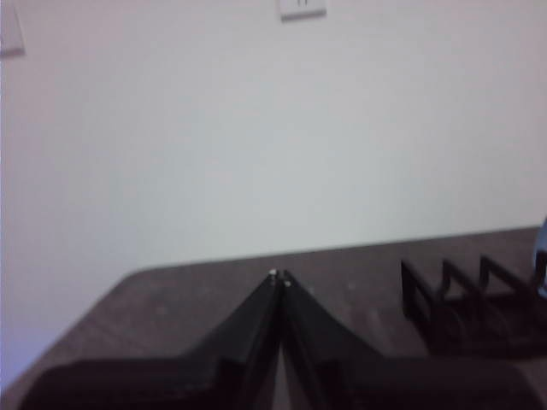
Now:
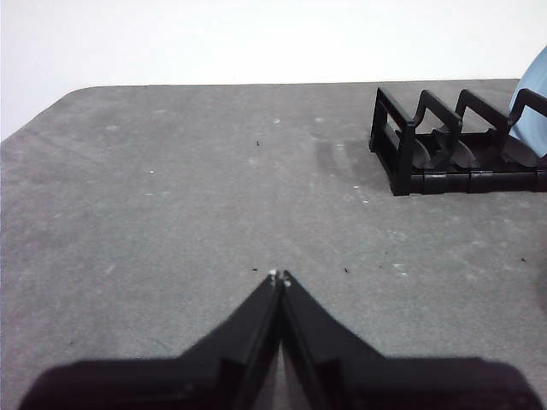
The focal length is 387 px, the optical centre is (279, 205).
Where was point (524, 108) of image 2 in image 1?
[546, 264]
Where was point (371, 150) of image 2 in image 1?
[406, 318]
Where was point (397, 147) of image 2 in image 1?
[428, 317]
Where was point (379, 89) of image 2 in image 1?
[402, 261]
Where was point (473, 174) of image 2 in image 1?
[510, 341]
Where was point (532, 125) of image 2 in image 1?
out of view
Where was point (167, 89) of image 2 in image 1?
[211, 265]
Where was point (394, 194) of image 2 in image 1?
hidden
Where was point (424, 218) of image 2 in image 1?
hidden
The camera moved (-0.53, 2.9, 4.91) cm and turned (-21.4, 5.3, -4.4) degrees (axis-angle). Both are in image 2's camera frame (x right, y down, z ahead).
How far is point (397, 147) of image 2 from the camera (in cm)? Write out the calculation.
In image 1: (428, 317)
Lens distortion: small
With the camera's turn undone = (428, 317) rotated by (21.4, -5.3, 4.4) degrees = (380, 177)
Parallax in y = 177 - 147 = 30 px
Pixels from centre = 177 - 205 = -28 px
Depth = (focal length × move down - pixels from centre × move ahead) / parallax = (387 × 2.9 - (-28) × 4.91) / 30 = (1122.3 - (-137.48)) / 30 = 1259.78 / 30 = 42.0 cm
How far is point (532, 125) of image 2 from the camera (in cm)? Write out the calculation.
In image 1: out of view, so can't triangulate
Depth by eye ≈ 44.2 cm
